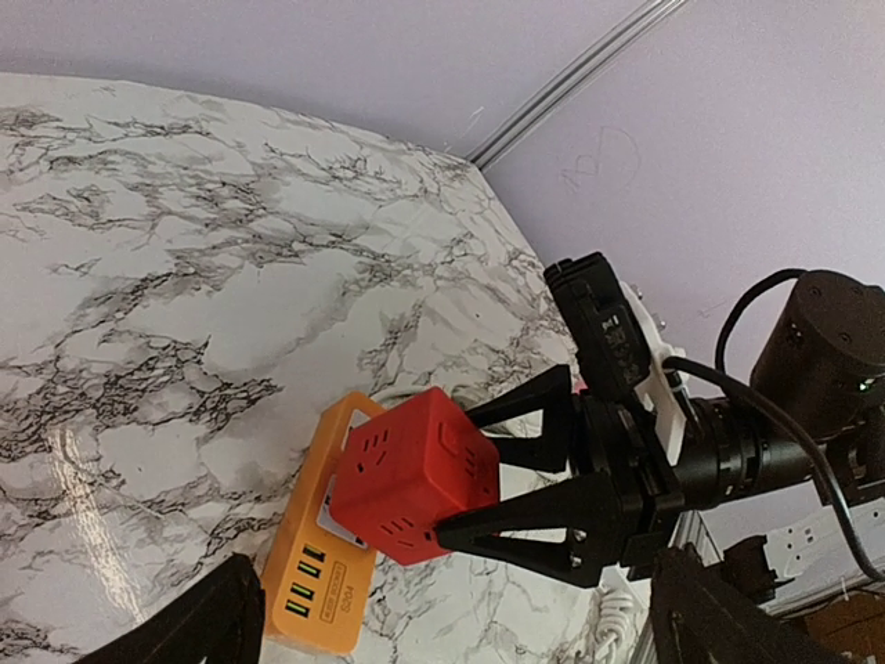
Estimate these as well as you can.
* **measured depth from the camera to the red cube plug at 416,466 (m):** 0.185
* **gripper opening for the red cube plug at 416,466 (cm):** 7.8
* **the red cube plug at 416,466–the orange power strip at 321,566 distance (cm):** 8.6
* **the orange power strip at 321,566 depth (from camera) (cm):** 21.3
